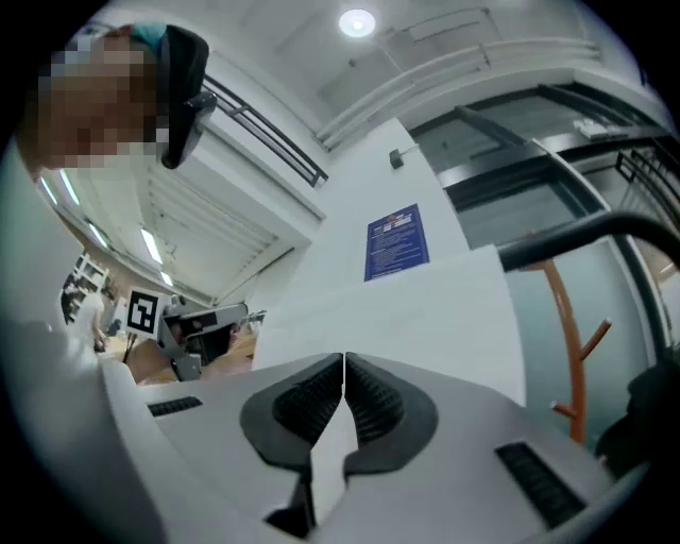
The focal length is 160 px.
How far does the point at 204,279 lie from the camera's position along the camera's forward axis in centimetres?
330.8

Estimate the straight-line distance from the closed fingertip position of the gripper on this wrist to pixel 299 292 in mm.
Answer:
1057

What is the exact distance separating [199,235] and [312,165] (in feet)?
6.425

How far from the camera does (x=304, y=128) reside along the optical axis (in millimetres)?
2399

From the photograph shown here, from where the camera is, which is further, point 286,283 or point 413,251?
point 286,283

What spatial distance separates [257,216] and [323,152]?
230.4 centimetres

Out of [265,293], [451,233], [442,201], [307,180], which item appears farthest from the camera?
[307,180]

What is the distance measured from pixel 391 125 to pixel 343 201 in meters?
1.573

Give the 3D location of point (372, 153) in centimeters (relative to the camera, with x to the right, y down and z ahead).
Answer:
(31.0, -132.6, 152.7)

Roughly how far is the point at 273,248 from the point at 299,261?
0.731 metres

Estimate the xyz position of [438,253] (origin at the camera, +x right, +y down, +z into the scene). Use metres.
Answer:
(0.351, -0.074, 0.551)

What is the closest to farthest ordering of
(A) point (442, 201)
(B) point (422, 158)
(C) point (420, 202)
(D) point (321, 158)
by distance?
(A) point (442, 201), (C) point (420, 202), (B) point (422, 158), (D) point (321, 158)

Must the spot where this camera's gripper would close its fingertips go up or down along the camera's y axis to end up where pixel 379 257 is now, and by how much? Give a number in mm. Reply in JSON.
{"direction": "up", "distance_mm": 125}

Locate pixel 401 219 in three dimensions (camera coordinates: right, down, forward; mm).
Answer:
(284, -270, 761)

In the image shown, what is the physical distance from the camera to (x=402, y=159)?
1.055 metres

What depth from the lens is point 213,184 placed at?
933 mm

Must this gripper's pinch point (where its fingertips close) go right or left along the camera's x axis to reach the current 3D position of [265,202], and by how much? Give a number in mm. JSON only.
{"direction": "left", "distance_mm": 607}

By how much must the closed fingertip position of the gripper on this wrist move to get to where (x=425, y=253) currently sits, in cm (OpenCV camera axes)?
(32.2, -13.0, 47.8)

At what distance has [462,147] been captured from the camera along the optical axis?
1.399 m

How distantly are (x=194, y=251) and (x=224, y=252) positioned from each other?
713 mm

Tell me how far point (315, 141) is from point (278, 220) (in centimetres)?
242.1

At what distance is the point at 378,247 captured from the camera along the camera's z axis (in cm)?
77.3

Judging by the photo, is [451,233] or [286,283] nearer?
[451,233]

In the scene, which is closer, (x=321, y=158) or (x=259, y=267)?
(x=259, y=267)

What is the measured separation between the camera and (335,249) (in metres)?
1.051

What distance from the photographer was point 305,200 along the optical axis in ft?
4.418

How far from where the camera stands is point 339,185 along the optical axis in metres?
1.645
